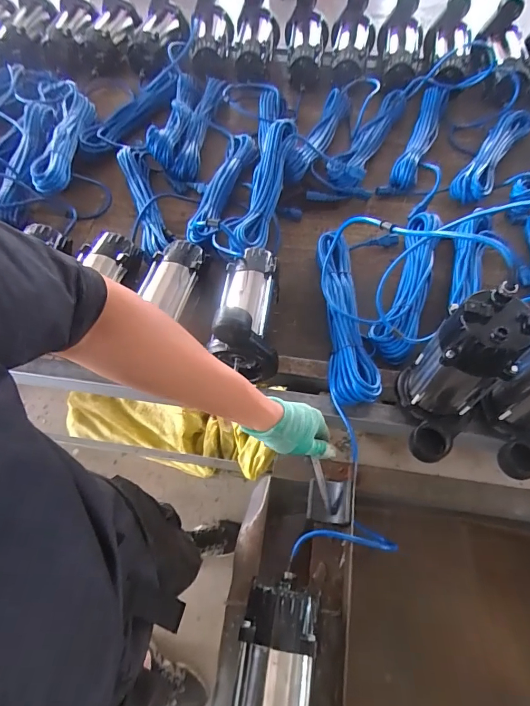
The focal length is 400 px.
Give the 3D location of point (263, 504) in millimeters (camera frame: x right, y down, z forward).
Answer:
(-2, 229, 581)

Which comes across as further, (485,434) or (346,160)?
(346,160)

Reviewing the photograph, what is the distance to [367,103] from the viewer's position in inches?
36.33

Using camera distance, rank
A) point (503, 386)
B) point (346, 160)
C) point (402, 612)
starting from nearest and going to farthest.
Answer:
point (503, 386) < point (402, 612) < point (346, 160)

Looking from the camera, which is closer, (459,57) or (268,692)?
(268,692)

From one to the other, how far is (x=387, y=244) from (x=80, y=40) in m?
1.026

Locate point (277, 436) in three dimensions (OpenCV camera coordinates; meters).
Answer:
(0.015, 0.108, 0.501)

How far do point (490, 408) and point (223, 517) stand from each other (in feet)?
3.083

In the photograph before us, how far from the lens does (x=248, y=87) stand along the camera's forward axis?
1.009m

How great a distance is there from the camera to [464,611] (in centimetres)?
66.3

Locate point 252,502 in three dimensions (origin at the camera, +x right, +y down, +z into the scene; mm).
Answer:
(-18, 229, 586)

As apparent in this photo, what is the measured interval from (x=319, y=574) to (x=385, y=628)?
241 millimetres

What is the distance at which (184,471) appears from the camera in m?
1.326

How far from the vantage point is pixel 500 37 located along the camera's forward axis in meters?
1.046

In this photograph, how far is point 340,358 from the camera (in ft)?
2.167

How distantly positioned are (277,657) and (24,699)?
0.860 ft

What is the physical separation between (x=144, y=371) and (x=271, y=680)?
0.352 metres

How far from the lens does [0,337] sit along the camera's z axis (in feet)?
0.855

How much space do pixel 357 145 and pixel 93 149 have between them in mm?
597

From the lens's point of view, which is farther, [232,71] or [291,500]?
[232,71]

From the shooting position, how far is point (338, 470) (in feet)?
1.940

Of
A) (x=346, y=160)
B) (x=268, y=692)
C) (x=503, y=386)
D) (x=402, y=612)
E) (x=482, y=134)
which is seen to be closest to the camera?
(x=268, y=692)

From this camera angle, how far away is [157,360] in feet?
1.375
